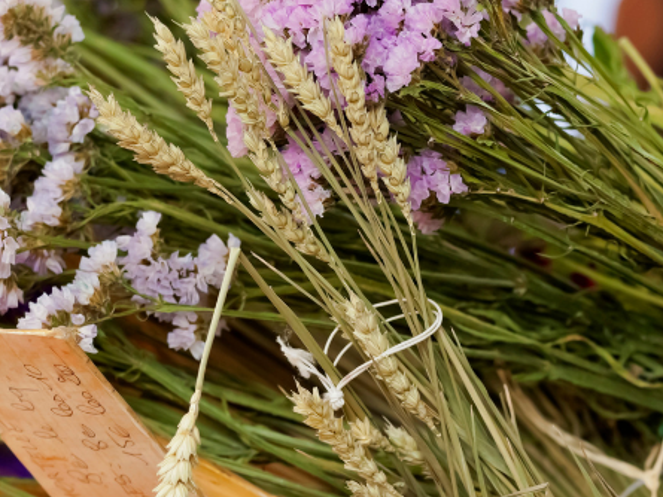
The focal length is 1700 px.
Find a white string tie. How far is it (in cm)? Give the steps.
Location: (358, 371)
Endpoints: (298, 378), (443, 323)
Apparent size = √((443 - 298)² + (378 - 323)²) = 155 px
Actual size ≈ 5.6 cm
Depth = focal length · actual size / apparent size = 1700 · 5.6 / 155 = 61.4 cm
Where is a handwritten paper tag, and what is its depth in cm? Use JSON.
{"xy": [70, 435], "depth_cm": 63.7}
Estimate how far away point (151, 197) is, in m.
0.71
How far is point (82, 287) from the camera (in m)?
0.65
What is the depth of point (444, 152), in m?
0.67
